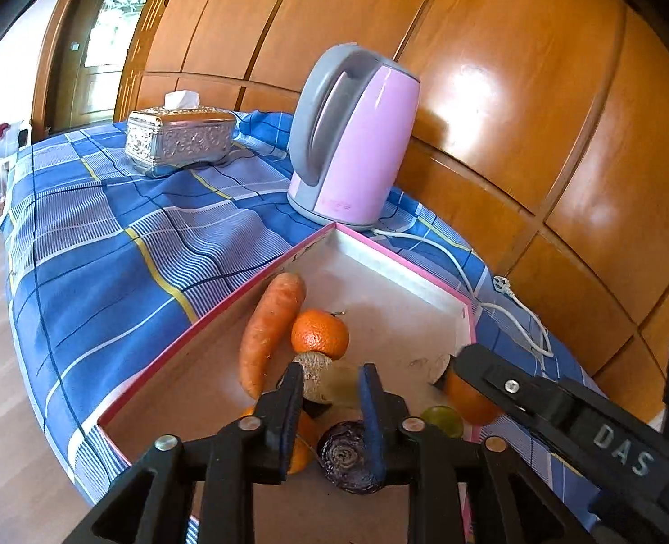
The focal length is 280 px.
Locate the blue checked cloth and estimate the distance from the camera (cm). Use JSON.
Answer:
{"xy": [106, 235], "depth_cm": 20.2}

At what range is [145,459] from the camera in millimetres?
48

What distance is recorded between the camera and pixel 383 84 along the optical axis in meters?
0.272

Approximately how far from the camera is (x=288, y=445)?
6.8 centimetres

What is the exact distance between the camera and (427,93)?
0.430m

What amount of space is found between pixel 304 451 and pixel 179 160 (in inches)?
16.82

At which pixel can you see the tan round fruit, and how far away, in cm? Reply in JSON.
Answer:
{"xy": [339, 381], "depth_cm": 14.7}

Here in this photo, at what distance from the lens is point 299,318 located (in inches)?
6.94

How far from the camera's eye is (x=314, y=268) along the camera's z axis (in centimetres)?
27.2

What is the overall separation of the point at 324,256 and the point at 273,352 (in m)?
0.149

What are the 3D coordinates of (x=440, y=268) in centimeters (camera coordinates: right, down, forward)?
(14.9, -0.6, 37.1)

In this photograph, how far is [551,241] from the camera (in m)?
0.409

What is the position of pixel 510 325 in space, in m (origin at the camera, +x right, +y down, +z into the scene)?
(0.268, 0.075, 0.352)

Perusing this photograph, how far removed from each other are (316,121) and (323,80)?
48 mm

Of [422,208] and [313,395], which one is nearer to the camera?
[313,395]

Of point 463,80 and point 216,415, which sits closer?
point 216,415

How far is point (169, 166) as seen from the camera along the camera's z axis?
348mm

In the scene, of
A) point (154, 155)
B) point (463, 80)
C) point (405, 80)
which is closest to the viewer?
point (405, 80)

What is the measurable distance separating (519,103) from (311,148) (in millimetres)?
409
